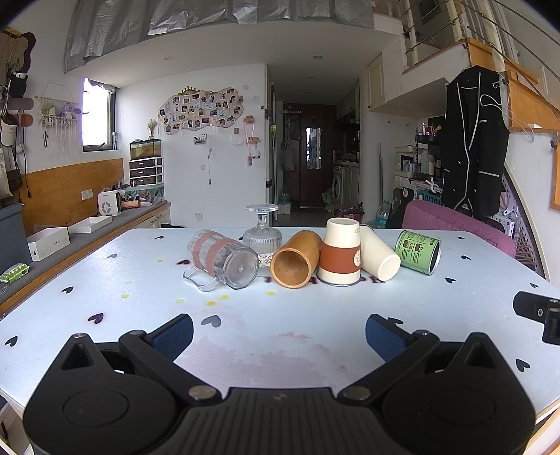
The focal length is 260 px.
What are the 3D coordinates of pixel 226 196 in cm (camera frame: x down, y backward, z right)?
(-62.6, -266.0, -56.1)

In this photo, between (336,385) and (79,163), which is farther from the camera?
(79,163)

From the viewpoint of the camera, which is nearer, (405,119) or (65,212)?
(65,212)

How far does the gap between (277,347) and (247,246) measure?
18.7 cm

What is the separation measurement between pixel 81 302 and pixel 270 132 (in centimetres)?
266.0

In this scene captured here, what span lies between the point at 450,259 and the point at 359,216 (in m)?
2.286

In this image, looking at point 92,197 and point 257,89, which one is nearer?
point 92,197

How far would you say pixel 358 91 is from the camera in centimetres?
259.5

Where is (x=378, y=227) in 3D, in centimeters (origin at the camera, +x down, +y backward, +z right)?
(-26.8, -233.2, 92.6)

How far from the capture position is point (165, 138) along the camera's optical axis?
95.40 inches

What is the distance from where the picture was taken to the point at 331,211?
369.7cm

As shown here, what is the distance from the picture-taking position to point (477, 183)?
807mm

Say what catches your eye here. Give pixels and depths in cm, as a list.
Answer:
- tabletop (298, 315): 35.9 cm

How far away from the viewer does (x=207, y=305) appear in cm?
38.2

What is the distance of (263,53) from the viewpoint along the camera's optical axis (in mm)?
1848

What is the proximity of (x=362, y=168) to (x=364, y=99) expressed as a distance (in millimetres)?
781

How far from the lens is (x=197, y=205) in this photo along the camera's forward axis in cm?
270.2

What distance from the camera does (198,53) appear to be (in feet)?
5.678
